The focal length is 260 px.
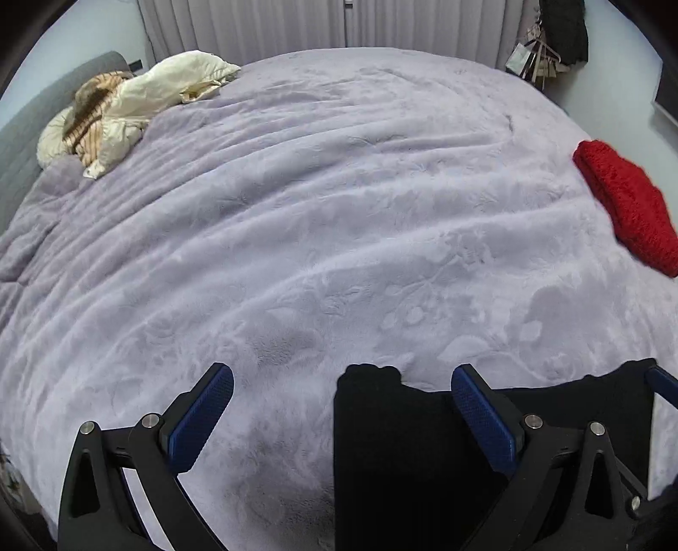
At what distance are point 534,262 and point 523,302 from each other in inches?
2.15

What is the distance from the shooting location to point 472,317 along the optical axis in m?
0.189

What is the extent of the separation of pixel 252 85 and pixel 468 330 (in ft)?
2.720

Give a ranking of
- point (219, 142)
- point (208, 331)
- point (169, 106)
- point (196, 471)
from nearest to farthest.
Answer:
1. point (196, 471)
2. point (208, 331)
3. point (219, 142)
4. point (169, 106)

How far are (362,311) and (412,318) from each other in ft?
0.126

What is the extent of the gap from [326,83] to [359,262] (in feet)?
1.914

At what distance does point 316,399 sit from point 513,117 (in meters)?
0.628

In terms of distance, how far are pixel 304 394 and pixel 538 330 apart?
201 millimetres

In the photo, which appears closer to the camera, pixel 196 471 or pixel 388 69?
pixel 196 471

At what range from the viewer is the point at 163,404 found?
0.164 m

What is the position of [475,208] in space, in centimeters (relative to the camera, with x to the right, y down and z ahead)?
(14.4, -7.2, 24.6)

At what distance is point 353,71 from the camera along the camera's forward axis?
0.610 meters

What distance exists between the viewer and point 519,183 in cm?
26.5

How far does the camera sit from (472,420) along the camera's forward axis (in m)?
0.085

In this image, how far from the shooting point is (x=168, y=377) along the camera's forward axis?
0.178 metres

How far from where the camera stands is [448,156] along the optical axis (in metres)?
0.302

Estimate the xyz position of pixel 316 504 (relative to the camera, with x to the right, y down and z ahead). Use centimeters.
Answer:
(-1.5, 14.8, 12.3)

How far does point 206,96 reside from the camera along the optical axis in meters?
0.557

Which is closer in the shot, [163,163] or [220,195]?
[220,195]

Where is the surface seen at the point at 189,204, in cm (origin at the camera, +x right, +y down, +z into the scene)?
(-18.5, -9.0, 28.1)

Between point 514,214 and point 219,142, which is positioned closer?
point 514,214

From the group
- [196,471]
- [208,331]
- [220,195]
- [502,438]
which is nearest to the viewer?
[502,438]

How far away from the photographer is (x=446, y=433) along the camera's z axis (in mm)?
109
